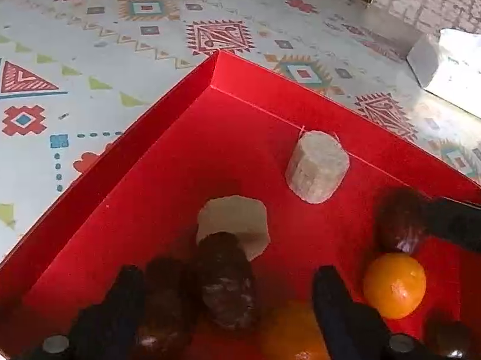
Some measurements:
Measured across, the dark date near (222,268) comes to 2.3 centimeters.
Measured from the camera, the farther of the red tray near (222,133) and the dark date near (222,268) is the red tray.
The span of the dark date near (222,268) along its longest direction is 4.2 centimeters.
